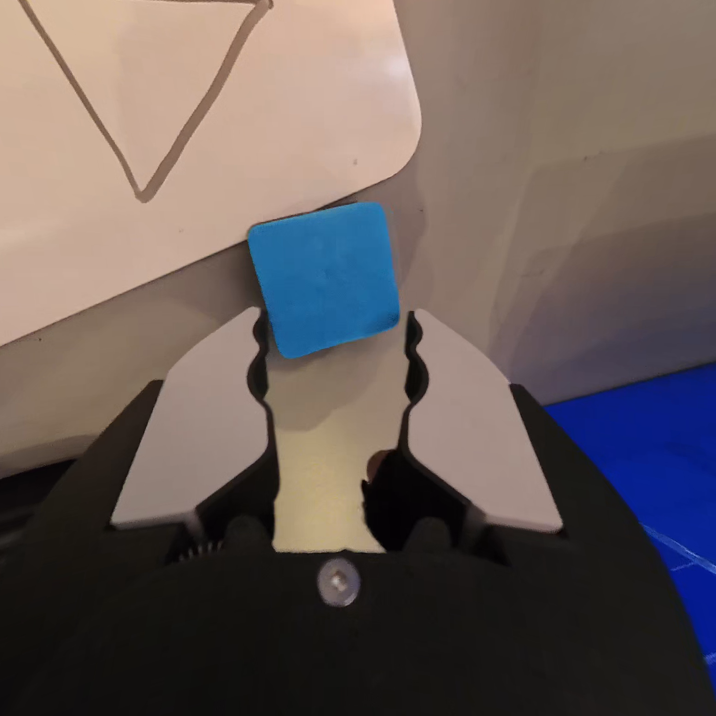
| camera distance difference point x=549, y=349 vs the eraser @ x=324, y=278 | 66 mm |
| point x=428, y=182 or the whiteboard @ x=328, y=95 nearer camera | the whiteboard @ x=328, y=95 |
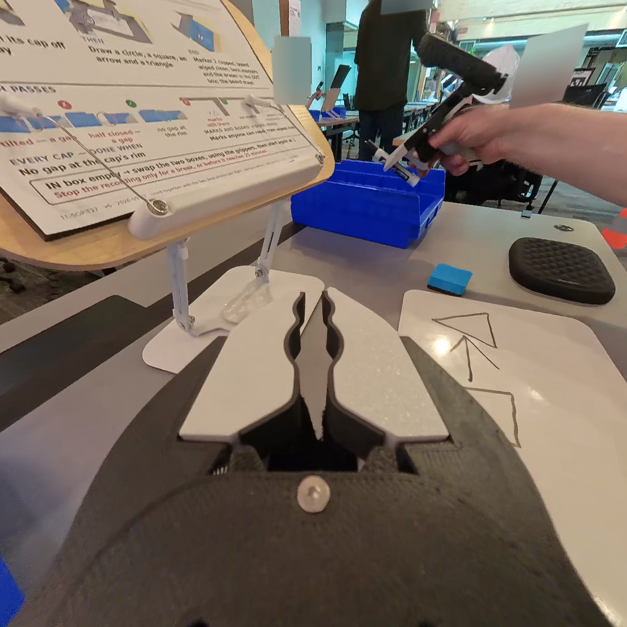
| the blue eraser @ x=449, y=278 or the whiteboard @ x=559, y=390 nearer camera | the whiteboard |
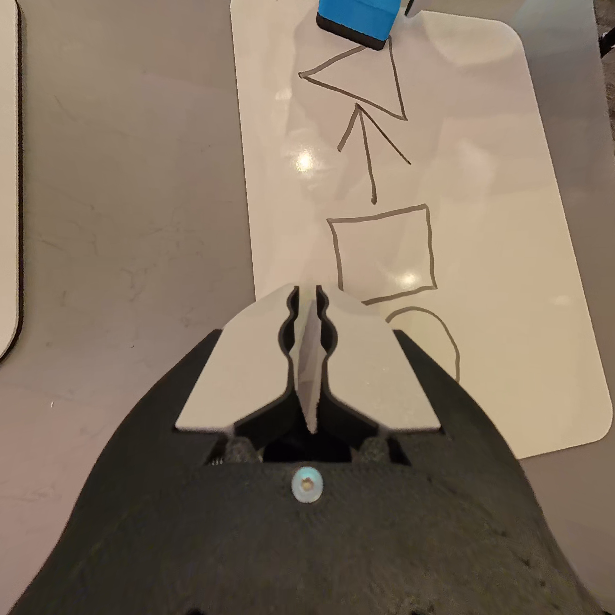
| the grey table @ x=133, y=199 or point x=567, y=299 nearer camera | the grey table @ x=133, y=199 |
